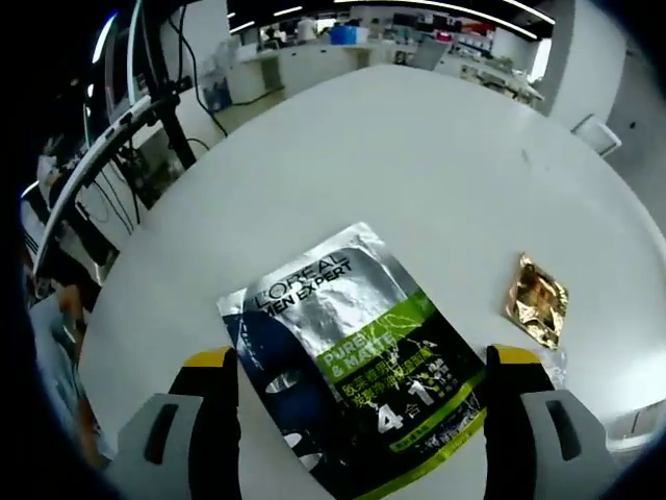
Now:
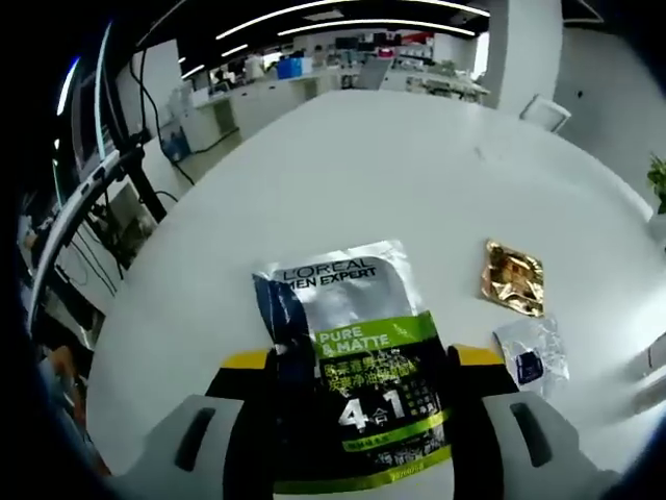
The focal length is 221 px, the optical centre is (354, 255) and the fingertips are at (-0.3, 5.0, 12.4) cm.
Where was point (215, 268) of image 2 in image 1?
[228, 228]
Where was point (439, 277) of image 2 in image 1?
[465, 284]
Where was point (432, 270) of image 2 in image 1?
[459, 274]
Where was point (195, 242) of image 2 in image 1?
[212, 198]
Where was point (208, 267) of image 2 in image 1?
[220, 225]
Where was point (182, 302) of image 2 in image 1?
[188, 258]
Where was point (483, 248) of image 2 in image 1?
[515, 262]
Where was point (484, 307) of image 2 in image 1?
[504, 327]
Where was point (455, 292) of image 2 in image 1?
[479, 306]
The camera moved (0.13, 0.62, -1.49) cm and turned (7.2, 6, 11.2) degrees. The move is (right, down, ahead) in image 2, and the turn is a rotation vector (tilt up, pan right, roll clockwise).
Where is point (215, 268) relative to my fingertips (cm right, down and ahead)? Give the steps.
Same point in image 1: (228, 228)
Lens distortion: too large to triangulate
Depth ≈ 16.8 cm
Right of the camera ≈ -12.4 cm
Down from the camera ≈ 1.1 cm
From the fingertips = (right, down, depth) − fingertips = (-12.4, 1.1, 16.8) − (-0.3, 5.0, 12.4) = (-12.1, -3.9, 4.4) cm
Is that point where the fingertips would close? no
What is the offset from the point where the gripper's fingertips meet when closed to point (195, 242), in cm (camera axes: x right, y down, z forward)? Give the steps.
Same point in image 1: (212, 198)
Lens distortion: too large to triangulate
Depth ≈ 19.1 cm
Right of the camera ≈ -17.1 cm
Down from the camera ≈ -1.4 cm
From the fingertips = (right, down, depth) − fingertips = (-17.1, -1.4, 19.1) − (-0.3, 5.0, 12.4) = (-16.8, -6.4, 6.7) cm
Is that point where the fingertips would close? no
